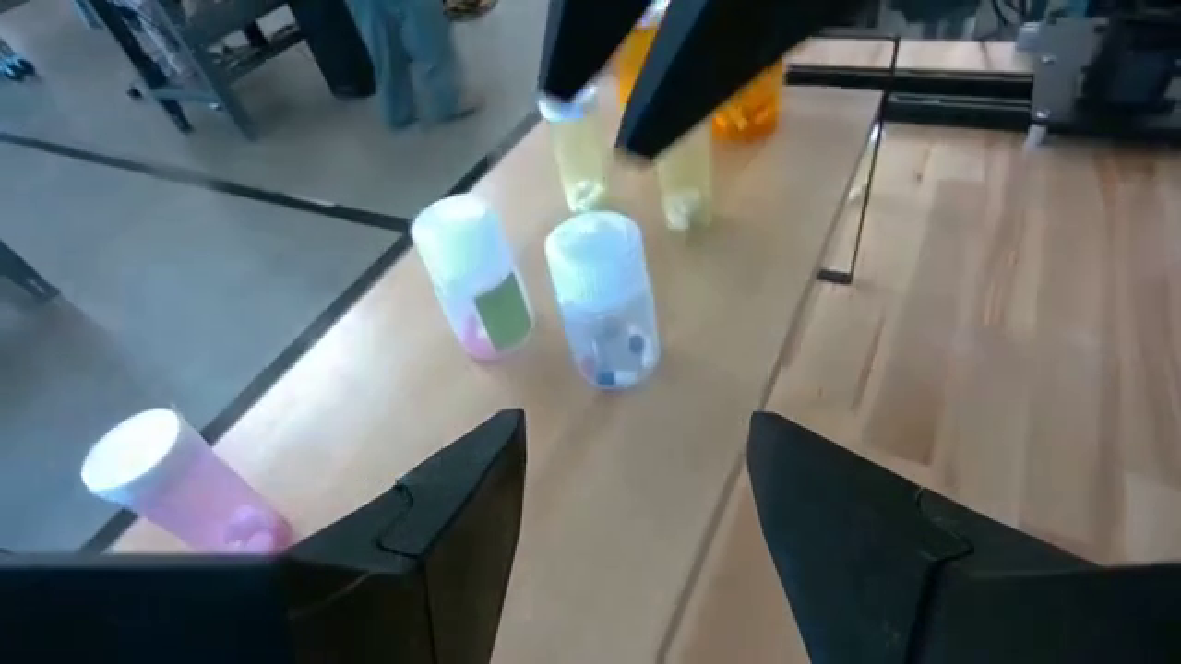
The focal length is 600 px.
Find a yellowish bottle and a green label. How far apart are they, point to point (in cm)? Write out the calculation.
Yellowish bottle: pixel (687, 159), depth: about 25.8 cm
Green label: pixel (502, 307), depth: about 23.0 cm
Difference in the image plane: about 10.0 cm
Depth difference = 25.8 - 23.0 = 2.8 cm
Straight-line distance = sqrt(difference in the image plane^2 + depth difference^2) = sqrt(10.0^2 + 2.8^2) = 10.4 cm
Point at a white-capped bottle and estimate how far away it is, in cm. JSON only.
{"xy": [462, 242], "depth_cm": 20.8}
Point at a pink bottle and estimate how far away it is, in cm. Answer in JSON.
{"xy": [154, 469], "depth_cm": 16.0}
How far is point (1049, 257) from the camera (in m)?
0.422
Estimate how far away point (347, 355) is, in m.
0.267
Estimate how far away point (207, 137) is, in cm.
299.6
